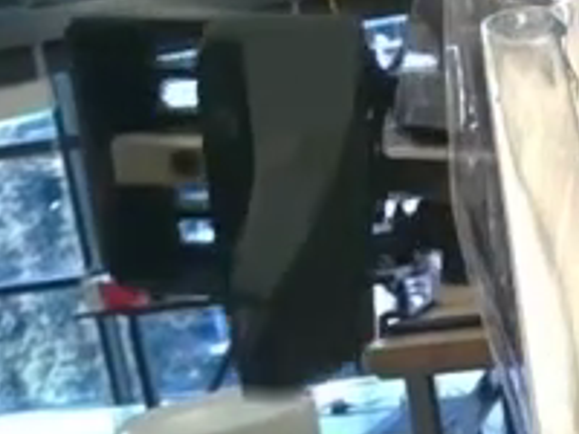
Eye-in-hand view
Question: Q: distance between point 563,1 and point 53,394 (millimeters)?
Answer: ~5543 millimeters.

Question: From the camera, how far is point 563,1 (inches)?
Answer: ~4.6 inches.

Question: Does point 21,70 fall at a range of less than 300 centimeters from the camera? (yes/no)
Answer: No.

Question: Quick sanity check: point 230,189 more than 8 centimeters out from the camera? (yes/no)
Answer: Yes.

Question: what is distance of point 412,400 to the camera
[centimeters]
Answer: ~192.6 centimeters.

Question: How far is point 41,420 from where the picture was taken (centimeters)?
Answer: ~541.3 centimeters.

